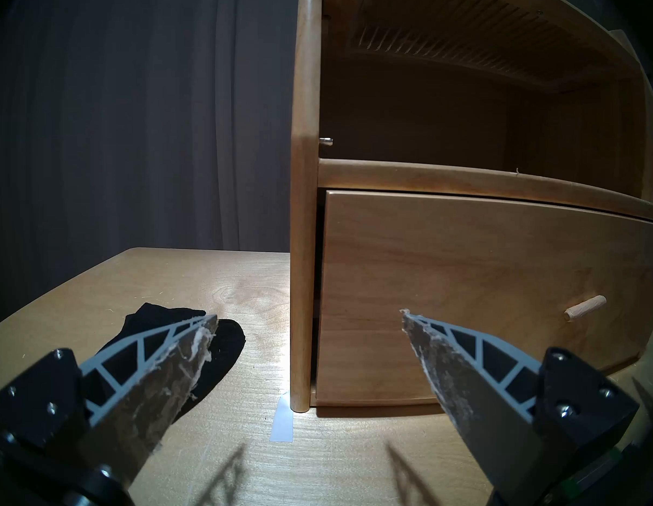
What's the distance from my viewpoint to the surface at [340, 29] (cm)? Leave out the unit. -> 25.2
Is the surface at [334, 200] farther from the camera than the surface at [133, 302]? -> no
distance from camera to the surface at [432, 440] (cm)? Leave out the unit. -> 15.8
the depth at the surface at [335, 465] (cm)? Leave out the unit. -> 14.3
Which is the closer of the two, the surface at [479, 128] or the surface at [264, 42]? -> surface at [479, 128]
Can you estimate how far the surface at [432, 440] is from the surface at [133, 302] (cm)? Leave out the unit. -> 34.4
